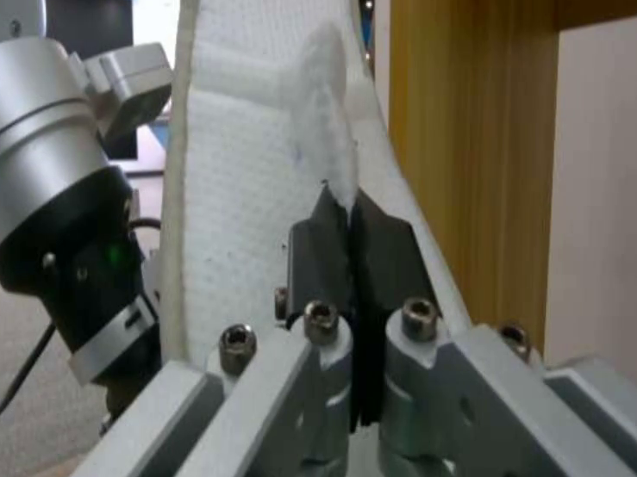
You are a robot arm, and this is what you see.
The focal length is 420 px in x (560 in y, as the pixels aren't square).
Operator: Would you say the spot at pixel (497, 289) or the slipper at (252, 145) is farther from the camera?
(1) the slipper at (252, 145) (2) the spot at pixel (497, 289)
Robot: 2
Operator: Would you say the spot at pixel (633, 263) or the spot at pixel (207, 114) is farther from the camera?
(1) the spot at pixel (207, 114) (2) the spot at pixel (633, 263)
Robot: 2
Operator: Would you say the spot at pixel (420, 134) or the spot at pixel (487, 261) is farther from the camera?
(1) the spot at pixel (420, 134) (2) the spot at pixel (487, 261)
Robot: 2
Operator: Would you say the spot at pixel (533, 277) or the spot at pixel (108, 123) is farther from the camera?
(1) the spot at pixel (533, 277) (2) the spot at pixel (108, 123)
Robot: 1
